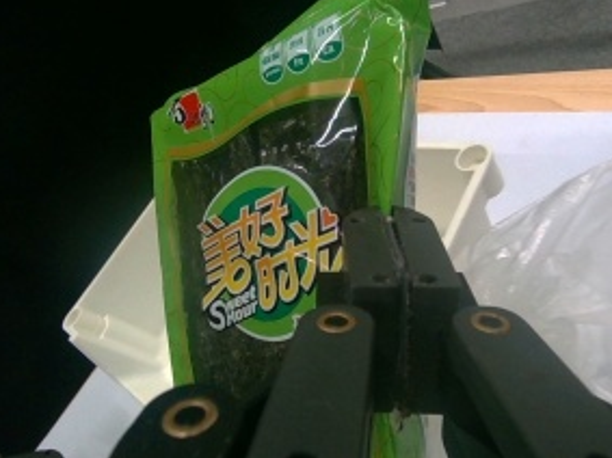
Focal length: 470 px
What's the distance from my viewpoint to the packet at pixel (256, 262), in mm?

Around 146 mm.

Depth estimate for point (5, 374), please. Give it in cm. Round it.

Around 104 cm.

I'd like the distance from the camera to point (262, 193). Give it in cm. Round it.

It's about 15 cm away.

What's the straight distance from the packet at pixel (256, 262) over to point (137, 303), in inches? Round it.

Around 12 in, point to point.

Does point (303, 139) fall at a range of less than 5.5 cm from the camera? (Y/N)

N

